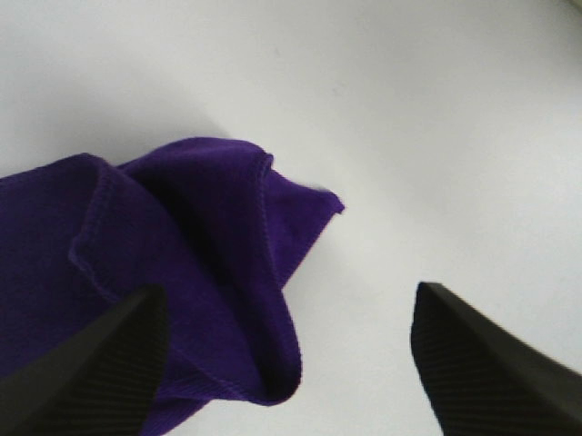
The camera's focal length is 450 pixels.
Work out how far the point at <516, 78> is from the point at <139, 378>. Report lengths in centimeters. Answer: 28.6 cm
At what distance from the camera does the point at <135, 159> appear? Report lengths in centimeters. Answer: 21.0 cm
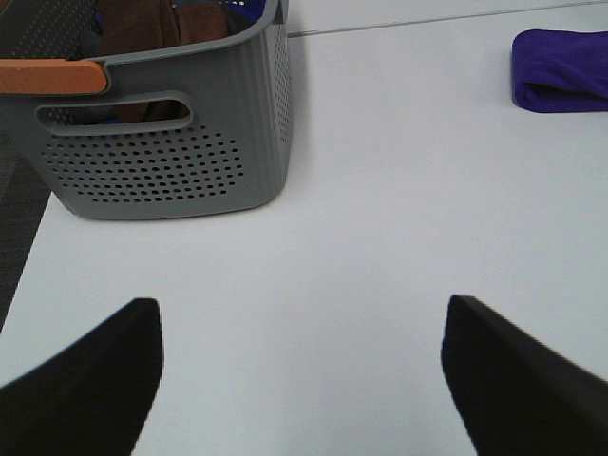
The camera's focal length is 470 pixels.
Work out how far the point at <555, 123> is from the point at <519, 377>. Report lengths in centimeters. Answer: 51.4 cm
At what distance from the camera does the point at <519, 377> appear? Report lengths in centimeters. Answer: 8.6 cm
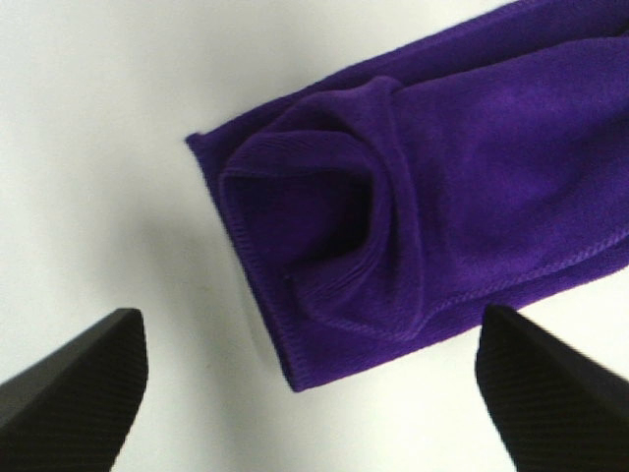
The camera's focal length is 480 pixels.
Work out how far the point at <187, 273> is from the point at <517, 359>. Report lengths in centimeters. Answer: 13.1 cm
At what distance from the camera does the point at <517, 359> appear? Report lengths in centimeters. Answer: 9.9 cm
